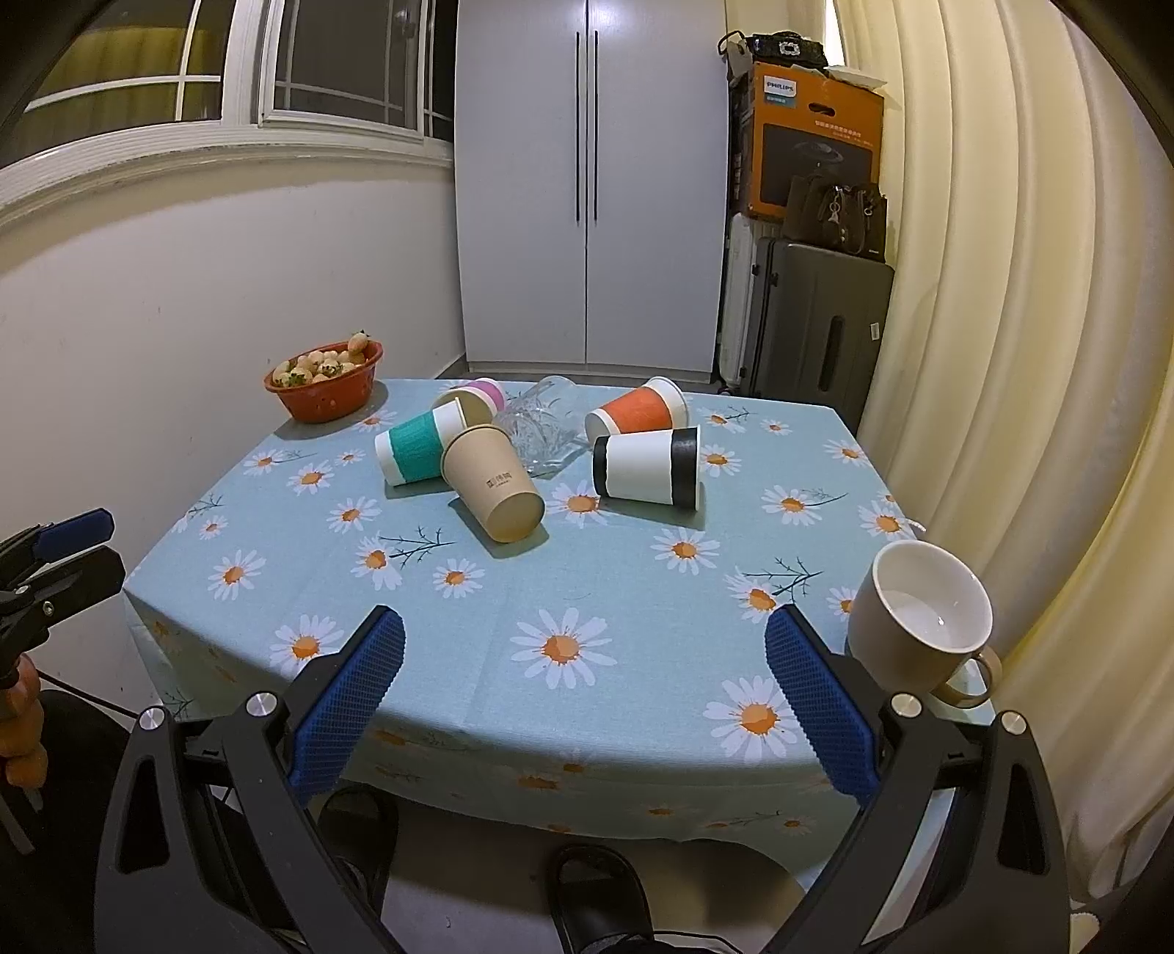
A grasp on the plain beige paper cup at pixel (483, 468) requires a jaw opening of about 5.5 centimetres.
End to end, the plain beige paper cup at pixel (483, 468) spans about 10.2 centimetres.
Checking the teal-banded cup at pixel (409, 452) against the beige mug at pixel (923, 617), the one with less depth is the beige mug.
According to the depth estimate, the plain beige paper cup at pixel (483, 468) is 35.1 centimetres from the camera.
